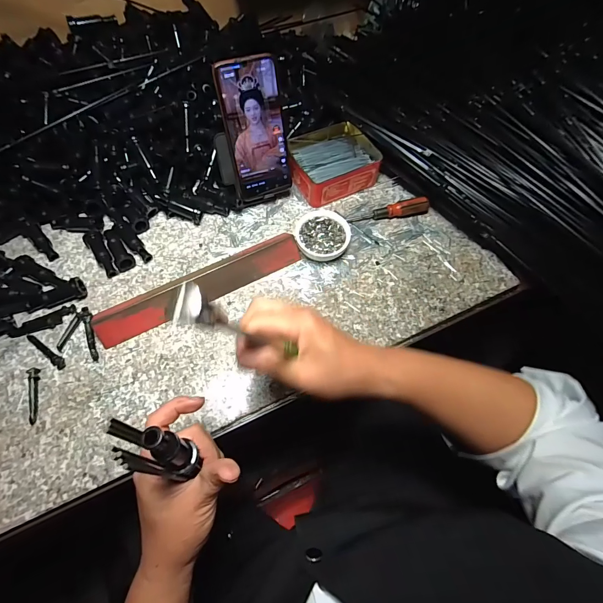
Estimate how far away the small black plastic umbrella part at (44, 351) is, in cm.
38.7
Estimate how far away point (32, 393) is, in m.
0.36
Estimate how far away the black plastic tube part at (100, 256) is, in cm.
44.8
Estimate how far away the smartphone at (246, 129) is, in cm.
44.3
